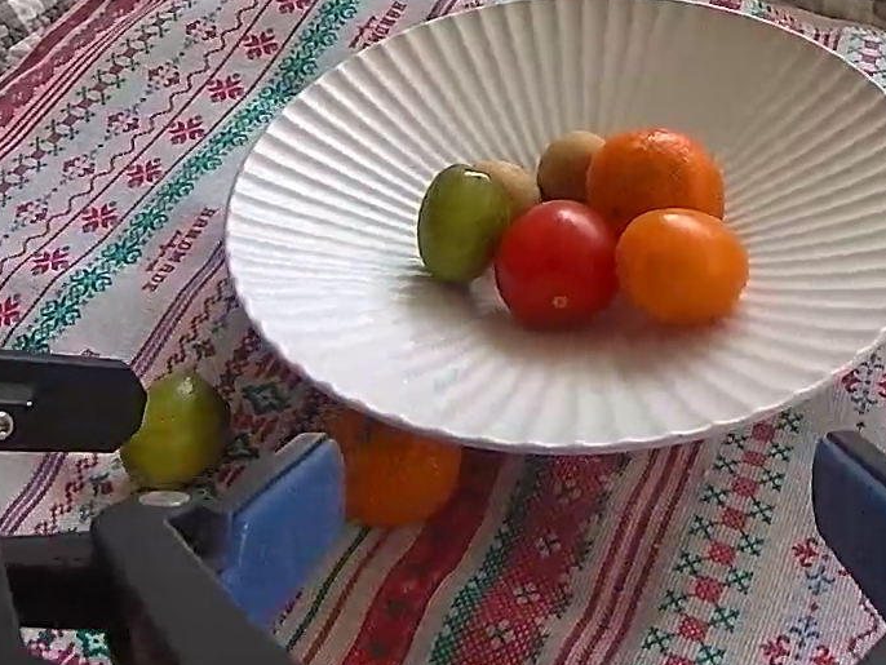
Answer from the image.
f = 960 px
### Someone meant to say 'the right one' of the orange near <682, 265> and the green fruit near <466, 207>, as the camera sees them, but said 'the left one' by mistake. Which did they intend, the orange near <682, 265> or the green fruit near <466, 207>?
The orange.

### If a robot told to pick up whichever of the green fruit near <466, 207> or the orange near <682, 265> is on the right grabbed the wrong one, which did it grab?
The green fruit.

